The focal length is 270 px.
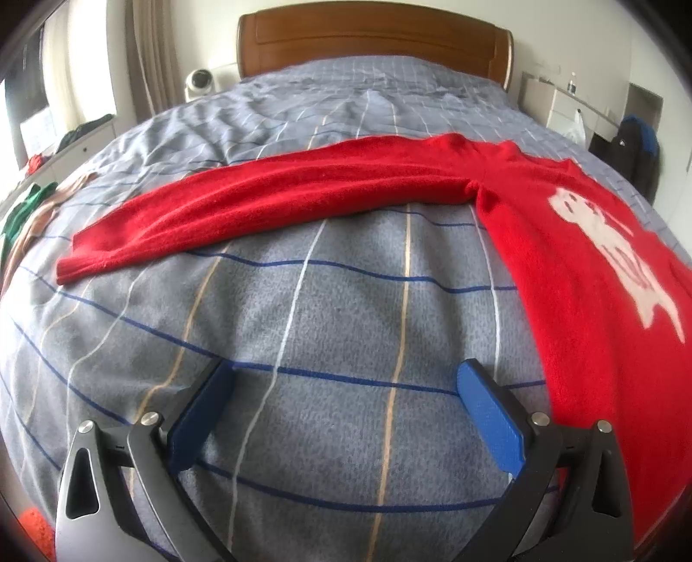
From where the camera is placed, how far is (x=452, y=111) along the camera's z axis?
49.3 cm

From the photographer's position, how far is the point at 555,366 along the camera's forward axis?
84 millimetres

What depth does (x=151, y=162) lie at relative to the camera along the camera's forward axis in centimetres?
25.7

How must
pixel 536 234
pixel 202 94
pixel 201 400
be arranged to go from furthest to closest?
pixel 202 94 > pixel 536 234 > pixel 201 400

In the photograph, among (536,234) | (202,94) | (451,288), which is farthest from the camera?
(202,94)

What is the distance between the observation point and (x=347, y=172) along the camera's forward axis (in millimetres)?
175

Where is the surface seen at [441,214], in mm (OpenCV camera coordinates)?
(62, -46, 157)

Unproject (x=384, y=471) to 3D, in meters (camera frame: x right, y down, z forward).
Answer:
(0.013, 0.059, 0.070)

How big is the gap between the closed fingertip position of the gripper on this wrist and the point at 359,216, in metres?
0.078

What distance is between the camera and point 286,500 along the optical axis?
0.063 metres

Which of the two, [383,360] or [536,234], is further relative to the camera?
[536,234]

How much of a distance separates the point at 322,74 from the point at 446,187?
127.9 cm

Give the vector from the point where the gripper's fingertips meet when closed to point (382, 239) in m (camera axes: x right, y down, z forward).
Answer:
(0.021, -0.059, 0.007)

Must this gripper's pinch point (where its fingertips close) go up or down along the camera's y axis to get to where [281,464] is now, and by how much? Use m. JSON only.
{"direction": "down", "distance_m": 0.022}

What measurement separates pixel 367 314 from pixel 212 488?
0.290ft

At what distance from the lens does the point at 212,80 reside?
4.505ft

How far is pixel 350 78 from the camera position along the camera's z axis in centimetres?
93.7

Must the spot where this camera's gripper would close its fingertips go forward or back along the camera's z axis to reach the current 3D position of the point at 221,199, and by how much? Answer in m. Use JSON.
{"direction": "forward", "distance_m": 0.023}

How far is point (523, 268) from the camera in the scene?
0.399ft

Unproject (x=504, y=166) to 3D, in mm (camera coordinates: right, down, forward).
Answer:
(169, -127, 223)

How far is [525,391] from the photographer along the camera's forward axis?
0.267ft

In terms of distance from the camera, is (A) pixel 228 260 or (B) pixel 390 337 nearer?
(B) pixel 390 337

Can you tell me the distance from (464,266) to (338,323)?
0.070 metres

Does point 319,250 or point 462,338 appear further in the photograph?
point 319,250

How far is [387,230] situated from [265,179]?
88 mm

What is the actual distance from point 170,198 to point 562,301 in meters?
0.262

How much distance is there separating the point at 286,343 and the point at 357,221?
0.082 meters
